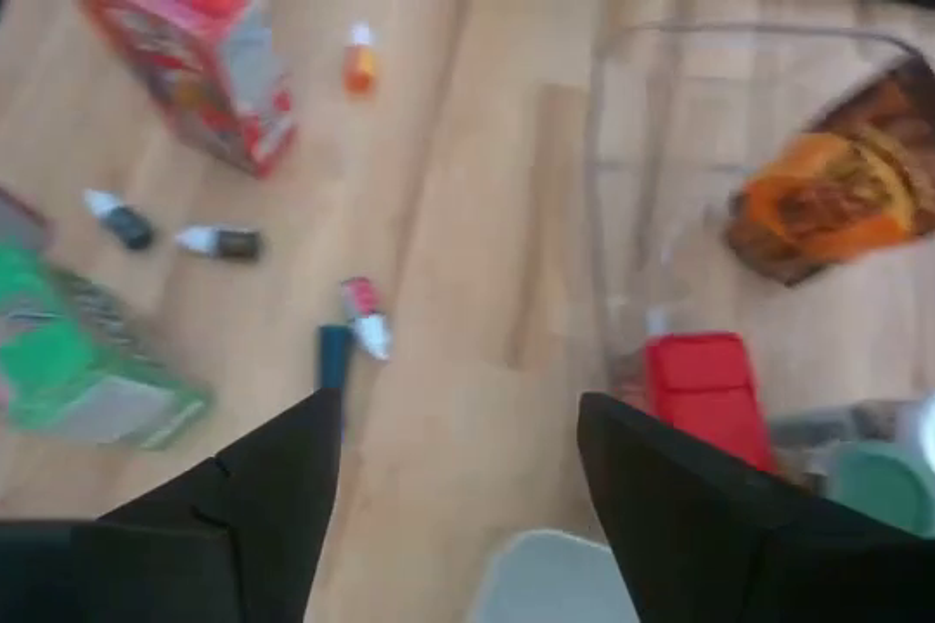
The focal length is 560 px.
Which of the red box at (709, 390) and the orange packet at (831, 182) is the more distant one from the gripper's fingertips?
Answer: the orange packet
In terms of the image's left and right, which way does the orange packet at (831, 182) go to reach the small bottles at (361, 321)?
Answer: left
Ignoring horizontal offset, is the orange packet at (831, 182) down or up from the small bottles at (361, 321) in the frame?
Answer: up
